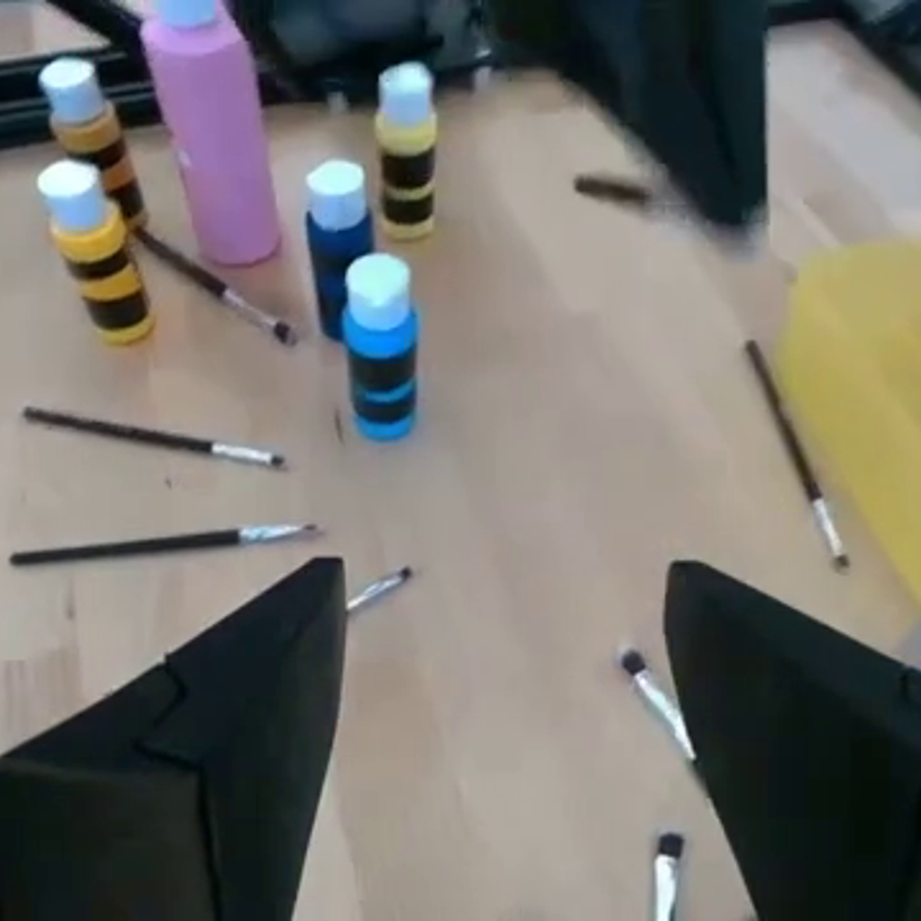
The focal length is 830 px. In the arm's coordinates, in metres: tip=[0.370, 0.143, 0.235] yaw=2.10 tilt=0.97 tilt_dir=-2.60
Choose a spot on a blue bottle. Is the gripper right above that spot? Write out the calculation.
Blue bottle: pixel (379, 318)
Where the gripper would land: (470, 882)
Error right in the picture: about -0.039 m
Error up in the picture: about 0.207 m
Picture right, in the arm's axes = (cos(yaw), sin(yaw)) = (cos(2.10), sin(2.10)) = (-0.505, 0.863)
Picture up, in the arm's axes = (-sin(yaw), cos(yaw)) = (-0.863, -0.505)
Move = error right * picture right + error up * picture up = -0.039 * (-0.505, 0.863) + 0.207 * (-0.863, -0.505) = (-0.159, -0.138) m
Target = tip + move = (0.370, 0.143) + (-0.159, -0.138) = (0.211, 0.005) m
Distance to move = sqrt((-0.159)^2 + (-0.138)^2) = 0.211 m
Lined up (within 0.02 m)? 0.211 >= 0.02, so no
